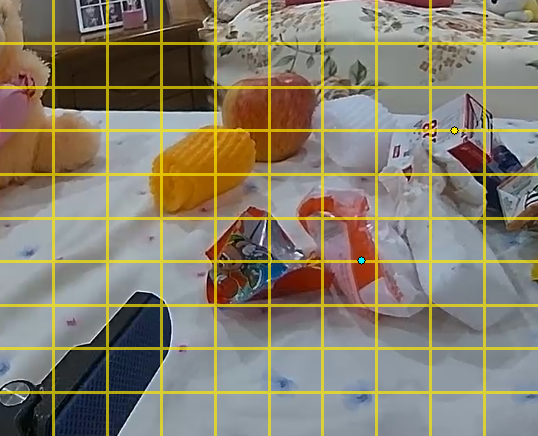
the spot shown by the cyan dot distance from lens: 9.7 in.
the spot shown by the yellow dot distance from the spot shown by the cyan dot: 5.3 in.
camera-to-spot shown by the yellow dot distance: 12.4 in.
